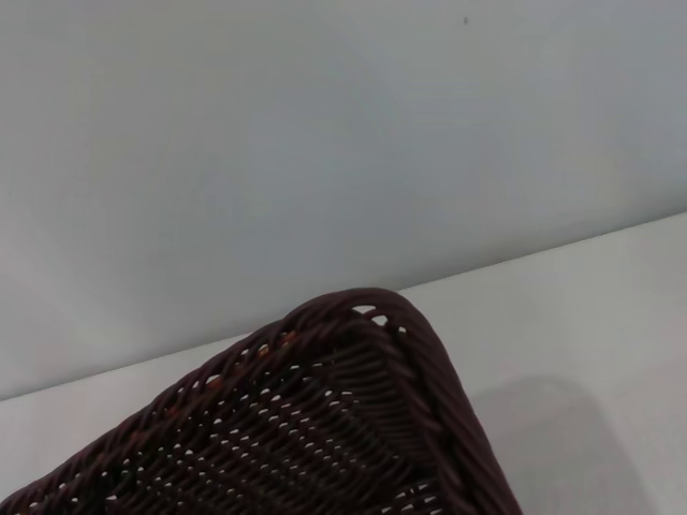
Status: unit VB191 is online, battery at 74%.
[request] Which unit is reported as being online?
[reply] Unit VB191
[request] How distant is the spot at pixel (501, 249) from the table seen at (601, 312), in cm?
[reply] 9.0
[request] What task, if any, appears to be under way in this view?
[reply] No task is evident, as the view shows only a woven item resting on a plain surface.
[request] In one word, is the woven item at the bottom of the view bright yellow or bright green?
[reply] Neither
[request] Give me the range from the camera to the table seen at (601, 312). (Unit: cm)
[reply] 36.7
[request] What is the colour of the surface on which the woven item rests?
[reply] The surface is white or pale grey.
